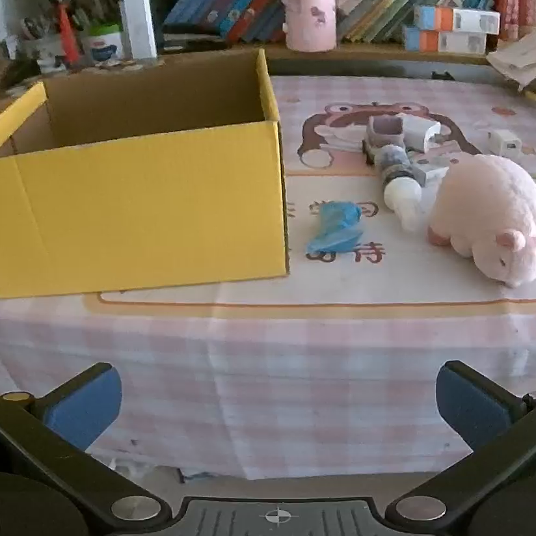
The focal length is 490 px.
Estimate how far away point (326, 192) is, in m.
0.455
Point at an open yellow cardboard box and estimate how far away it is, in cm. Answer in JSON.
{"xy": [123, 197], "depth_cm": 30.2}
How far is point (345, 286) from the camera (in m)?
0.344
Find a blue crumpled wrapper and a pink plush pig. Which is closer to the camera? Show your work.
Blue crumpled wrapper: at (334, 229), depth ≈ 36.3 cm
Pink plush pig: at (494, 220), depth ≈ 30.8 cm
Depths: 30.8 < 36.3
Answer: pink plush pig
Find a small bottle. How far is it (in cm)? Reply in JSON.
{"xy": [399, 184], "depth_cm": 39.9}
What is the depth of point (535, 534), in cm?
4.9
